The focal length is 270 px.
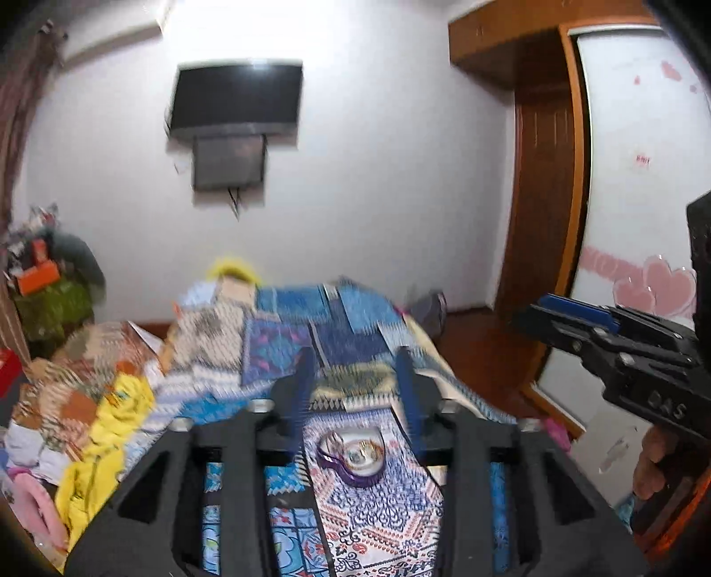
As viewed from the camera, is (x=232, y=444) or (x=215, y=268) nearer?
(x=232, y=444)

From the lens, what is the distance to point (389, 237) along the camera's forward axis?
69.18 inches

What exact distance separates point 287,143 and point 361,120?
466 millimetres

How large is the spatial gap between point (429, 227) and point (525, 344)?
1.167 m

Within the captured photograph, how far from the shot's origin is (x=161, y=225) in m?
1.231

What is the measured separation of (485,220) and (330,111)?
143.2cm

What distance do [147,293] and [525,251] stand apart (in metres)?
2.654

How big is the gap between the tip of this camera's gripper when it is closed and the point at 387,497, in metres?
0.287

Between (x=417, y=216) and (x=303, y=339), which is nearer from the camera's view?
(x=303, y=339)

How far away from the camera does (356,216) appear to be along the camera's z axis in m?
1.627

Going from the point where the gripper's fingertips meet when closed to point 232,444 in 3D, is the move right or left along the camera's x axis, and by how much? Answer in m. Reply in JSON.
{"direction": "left", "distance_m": 0.037}

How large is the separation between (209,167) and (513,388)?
6.808 ft

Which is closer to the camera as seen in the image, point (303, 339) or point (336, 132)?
point (303, 339)

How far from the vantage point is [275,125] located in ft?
3.992

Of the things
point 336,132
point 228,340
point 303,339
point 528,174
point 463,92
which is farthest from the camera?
point 528,174

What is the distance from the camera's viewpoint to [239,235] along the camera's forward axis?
1.427 m

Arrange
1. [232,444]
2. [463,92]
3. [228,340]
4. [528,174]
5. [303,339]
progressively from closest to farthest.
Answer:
[232,444], [228,340], [303,339], [463,92], [528,174]

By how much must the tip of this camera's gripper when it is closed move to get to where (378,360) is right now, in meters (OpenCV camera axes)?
(0.058, 0.161, 0.570)

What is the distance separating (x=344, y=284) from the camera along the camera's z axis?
3.356 feet

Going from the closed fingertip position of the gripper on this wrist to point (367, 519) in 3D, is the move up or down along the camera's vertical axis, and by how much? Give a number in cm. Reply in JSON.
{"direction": "down", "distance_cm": 24.9}

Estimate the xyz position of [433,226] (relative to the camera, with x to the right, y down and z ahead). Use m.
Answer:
(0.543, -0.419, 1.843)

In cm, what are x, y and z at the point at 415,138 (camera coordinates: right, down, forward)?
(38.7, -96.3, 157.0)

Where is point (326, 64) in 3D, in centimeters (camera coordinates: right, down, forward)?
(-17.6, -132.2, 122.1)

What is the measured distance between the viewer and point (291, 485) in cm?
28.9

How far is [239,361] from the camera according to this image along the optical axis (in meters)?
0.621

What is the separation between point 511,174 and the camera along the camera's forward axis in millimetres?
1874

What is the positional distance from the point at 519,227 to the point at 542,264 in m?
0.380
